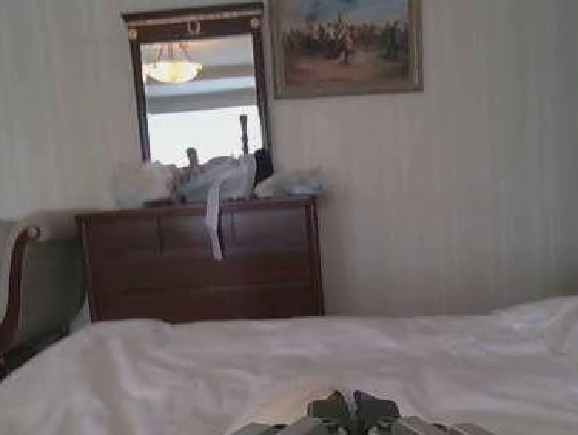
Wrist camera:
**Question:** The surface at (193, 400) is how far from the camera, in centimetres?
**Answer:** The depth is 95.2 cm.

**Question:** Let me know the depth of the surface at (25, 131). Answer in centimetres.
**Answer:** That's 347.8 cm.

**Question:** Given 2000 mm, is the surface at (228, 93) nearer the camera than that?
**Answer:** no

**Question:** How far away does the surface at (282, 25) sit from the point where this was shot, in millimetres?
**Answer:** It's 3335 mm away.

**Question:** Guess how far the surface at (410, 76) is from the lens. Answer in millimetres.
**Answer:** Its depth is about 3313 mm.

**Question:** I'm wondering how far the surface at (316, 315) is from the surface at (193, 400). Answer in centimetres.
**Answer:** Around 200.3 cm, point to point.

